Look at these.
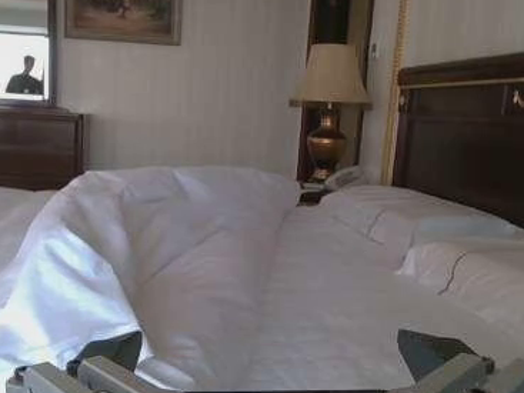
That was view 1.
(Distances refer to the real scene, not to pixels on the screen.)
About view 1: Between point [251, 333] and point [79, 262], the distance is 0.37 m.
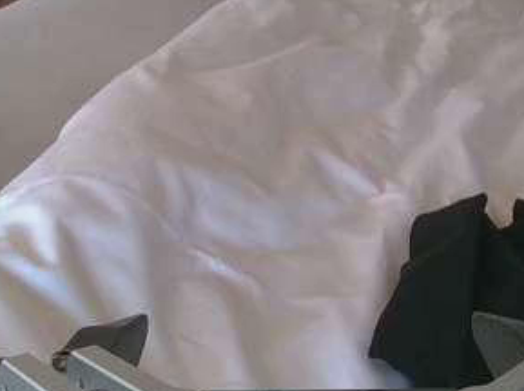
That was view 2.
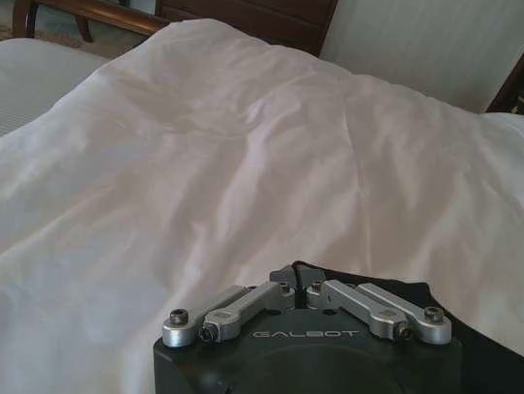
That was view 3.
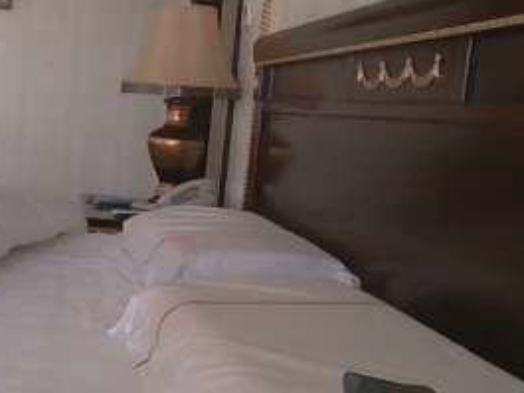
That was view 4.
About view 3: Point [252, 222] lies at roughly 0.46 m from the camera.
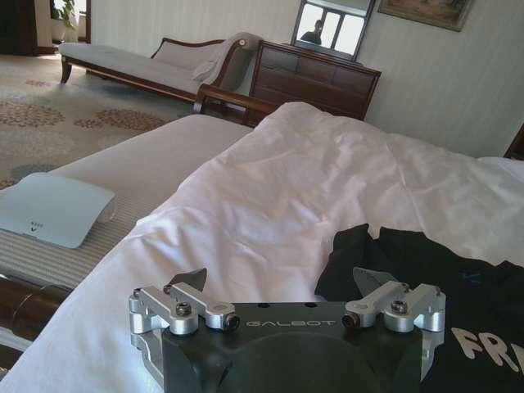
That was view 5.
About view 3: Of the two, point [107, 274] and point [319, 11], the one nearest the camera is point [107, 274].
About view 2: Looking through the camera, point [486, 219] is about 0.51 m away.
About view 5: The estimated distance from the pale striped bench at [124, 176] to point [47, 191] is 0.25 m.
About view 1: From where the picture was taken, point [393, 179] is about 2.56 m away.
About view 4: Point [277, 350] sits 0.92 m from the camera.
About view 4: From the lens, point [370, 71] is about 1.59 m away.
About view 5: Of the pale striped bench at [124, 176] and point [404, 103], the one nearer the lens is the pale striped bench at [124, 176].
